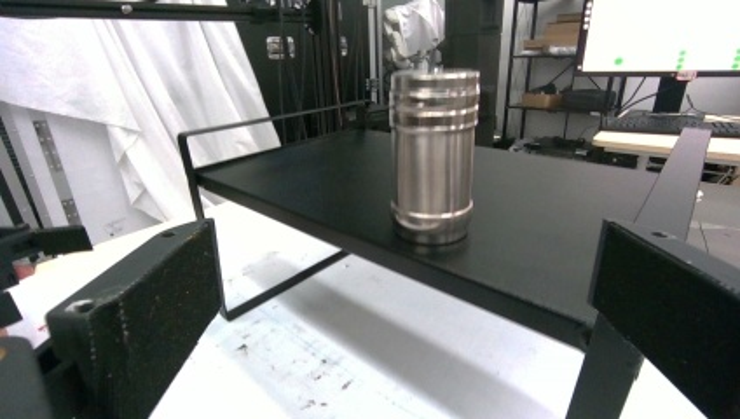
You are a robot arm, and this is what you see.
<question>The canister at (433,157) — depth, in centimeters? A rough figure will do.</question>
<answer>Roughly 17 cm</answer>
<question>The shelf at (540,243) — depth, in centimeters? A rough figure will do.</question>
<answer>Roughly 18 cm</answer>
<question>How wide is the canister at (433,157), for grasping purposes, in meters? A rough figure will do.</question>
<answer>Roughly 0.04 m</answer>
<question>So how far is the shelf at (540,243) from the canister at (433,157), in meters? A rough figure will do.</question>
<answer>Roughly 0.07 m</answer>
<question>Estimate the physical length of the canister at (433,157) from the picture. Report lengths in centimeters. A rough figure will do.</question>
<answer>Roughly 8 cm</answer>
